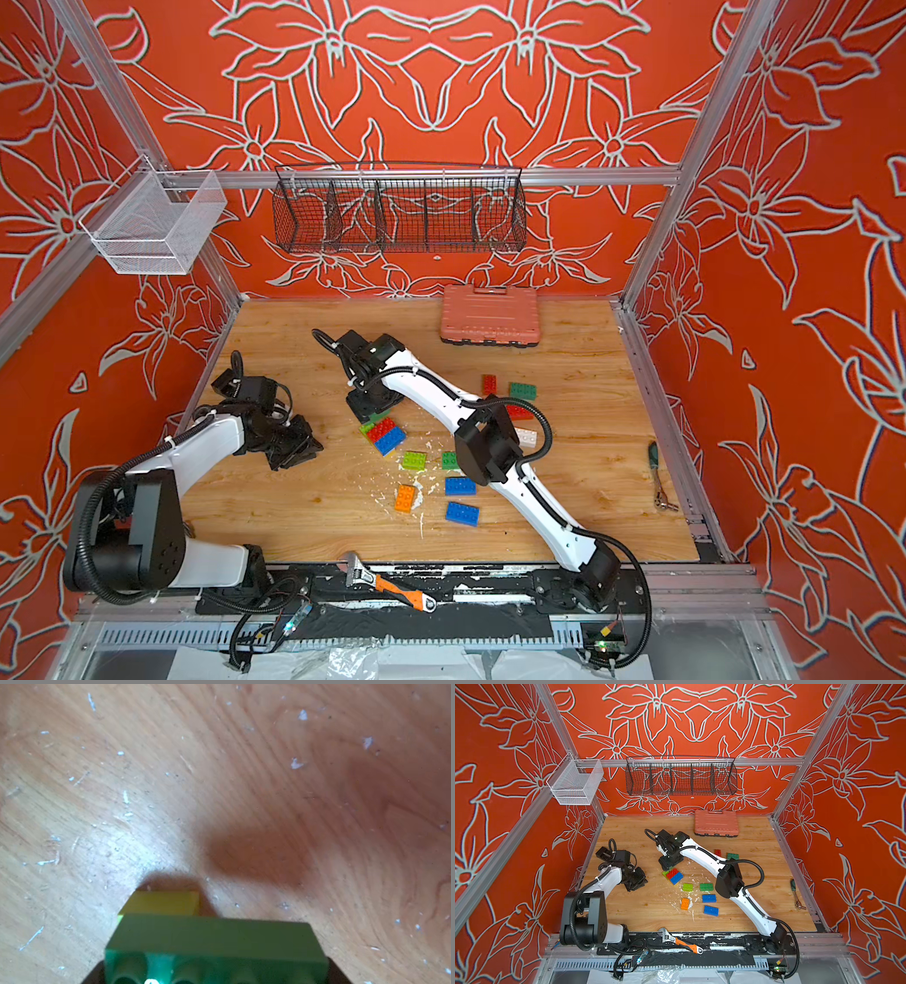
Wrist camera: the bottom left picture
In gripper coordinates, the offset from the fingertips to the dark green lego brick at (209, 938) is 0.2 cm to the left, 2.1 cm up and 0.4 cm back.
